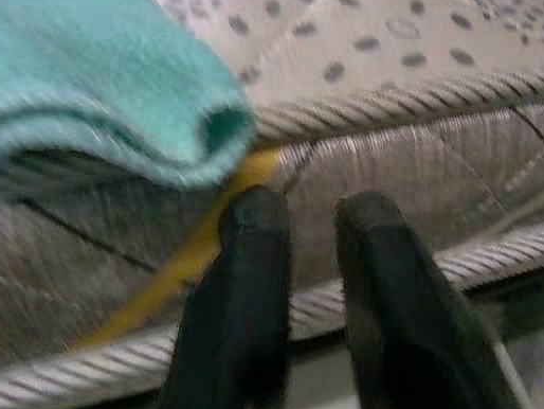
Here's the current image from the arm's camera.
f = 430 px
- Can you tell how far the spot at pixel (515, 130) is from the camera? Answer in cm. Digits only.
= 14.2
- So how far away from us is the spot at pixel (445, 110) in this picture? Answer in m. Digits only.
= 0.131
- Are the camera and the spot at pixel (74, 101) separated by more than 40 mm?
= Yep
